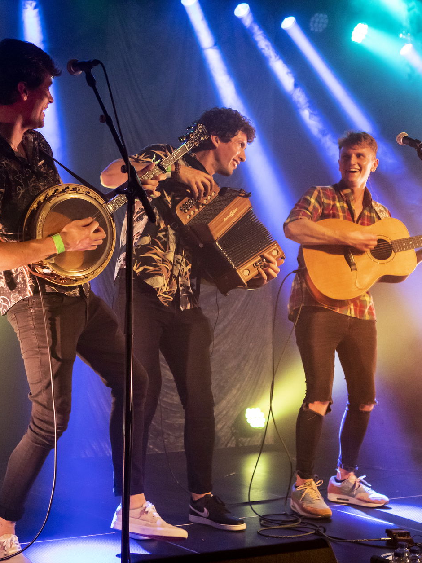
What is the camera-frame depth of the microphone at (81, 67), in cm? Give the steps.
Edge pixels: (67, 63), (100, 63)
Physical size across the line of sight: about 12.3 cm
Size in pixels = 100 - 67 = 33 px
Focal length: about 690 px
Depth = focal length * physical size / size in pixels = 690 * 12.3 / 33 = 257.2 cm
